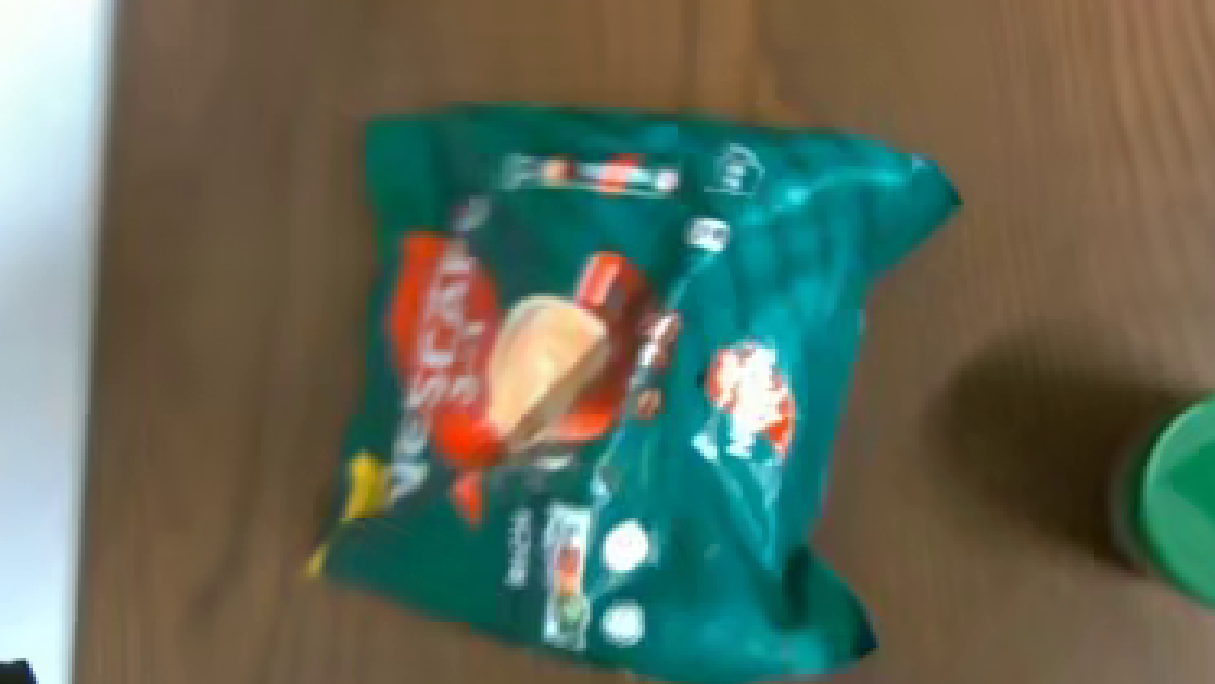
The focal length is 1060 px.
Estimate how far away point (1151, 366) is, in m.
0.376
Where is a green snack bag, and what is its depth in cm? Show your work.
Pixel: (636, 255)
Endpoints: (601, 662), (667, 119)
Size in pixels = √((667 - 601)² + (662 - 119)²) = 547 px
Real size ≈ 18.0 cm
Depth = focal length · real size / size in pixels = 1060 · 18.0 / 547 = 34.9 cm
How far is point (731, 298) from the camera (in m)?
0.344
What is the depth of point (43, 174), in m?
0.495
